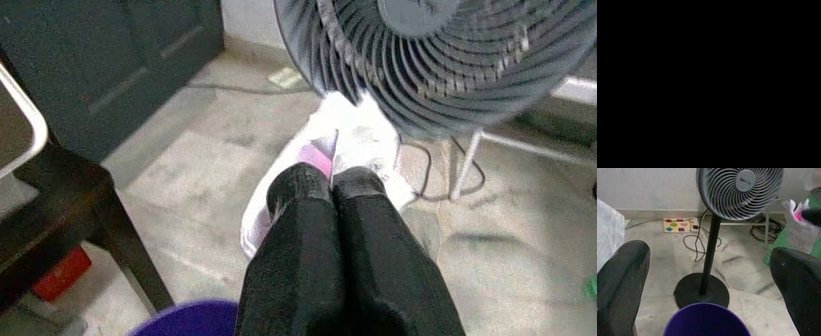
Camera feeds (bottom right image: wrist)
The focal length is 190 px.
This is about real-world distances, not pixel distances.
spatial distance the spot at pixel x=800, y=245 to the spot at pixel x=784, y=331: 72.9 centimetres
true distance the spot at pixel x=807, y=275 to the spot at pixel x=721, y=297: 95.3 centimetres
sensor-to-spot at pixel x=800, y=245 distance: 36.6 centimetres
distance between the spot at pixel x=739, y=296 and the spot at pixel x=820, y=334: 101.8 centimetres
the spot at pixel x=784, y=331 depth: 95.5 centimetres
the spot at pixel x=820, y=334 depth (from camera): 6.9 centimetres
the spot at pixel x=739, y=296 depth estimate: 105.7 centimetres
